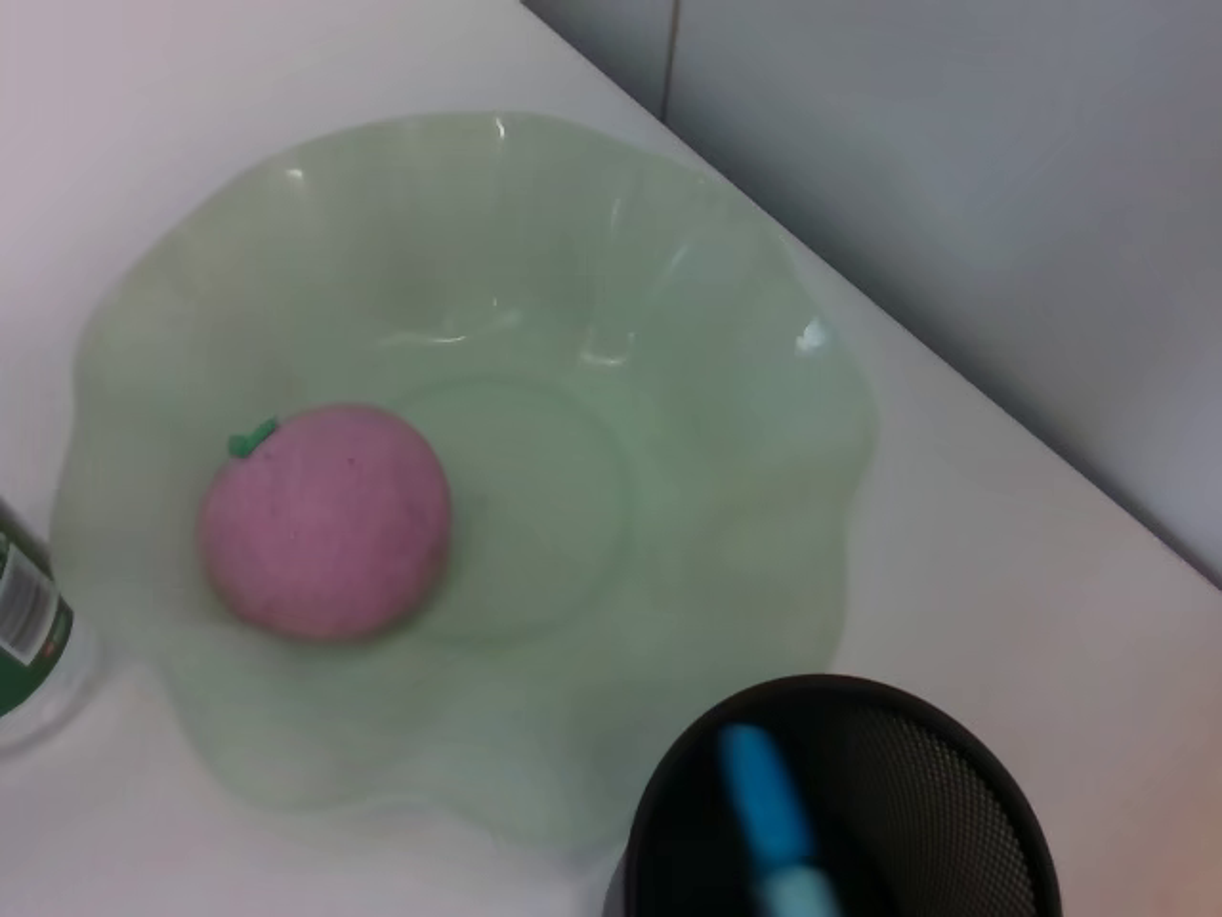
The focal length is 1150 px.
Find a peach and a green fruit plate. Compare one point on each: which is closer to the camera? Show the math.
Peach: pixel (327, 518), depth ~ 29.2 cm
Green fruit plate: pixel (707, 363), depth ~ 36.2 cm
Comparison: 29.2 < 36.2
Answer: peach
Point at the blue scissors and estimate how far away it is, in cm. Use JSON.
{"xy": [776, 835], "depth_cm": 23.1}
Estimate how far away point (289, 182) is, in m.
0.35
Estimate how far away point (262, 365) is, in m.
0.35
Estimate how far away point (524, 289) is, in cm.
37.7
